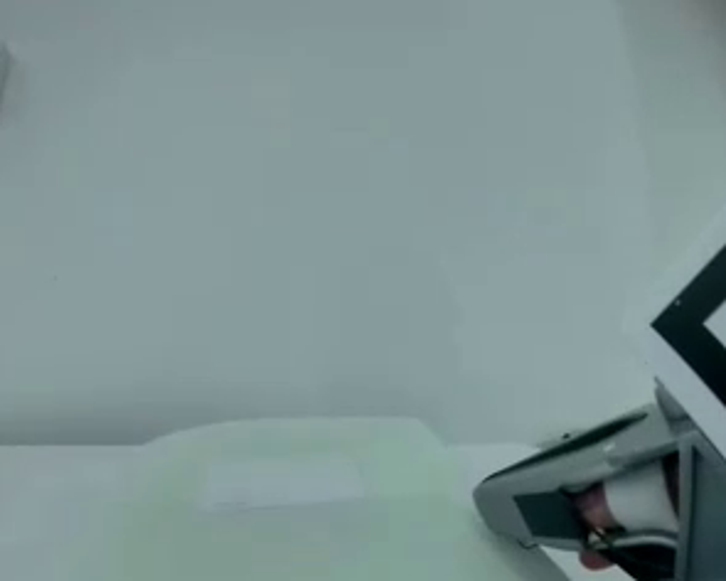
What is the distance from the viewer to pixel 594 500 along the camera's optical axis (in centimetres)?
9.2

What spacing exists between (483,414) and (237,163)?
57.7 centimetres

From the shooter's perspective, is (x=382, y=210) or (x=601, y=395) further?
(x=601, y=395)

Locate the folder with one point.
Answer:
(274,532)

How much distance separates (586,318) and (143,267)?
2.643 feet

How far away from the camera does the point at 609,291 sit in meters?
0.746

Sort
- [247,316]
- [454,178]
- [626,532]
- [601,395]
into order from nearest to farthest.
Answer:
[626,532] < [247,316] < [454,178] < [601,395]

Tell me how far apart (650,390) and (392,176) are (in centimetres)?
87.8

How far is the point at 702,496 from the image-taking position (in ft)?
0.176

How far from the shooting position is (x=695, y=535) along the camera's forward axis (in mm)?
53

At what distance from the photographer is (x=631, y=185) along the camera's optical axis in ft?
2.487

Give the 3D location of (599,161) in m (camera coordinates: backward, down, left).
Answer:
(-0.726, -0.310, -0.474)

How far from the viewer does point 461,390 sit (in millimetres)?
637

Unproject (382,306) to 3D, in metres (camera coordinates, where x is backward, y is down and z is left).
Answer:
(-0.600, 0.024, -0.030)

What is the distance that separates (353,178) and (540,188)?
0.352 metres

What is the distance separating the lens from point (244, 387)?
21.39 inches

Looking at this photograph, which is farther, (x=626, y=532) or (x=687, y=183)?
(x=687, y=183)

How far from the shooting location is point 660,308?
0.066 m
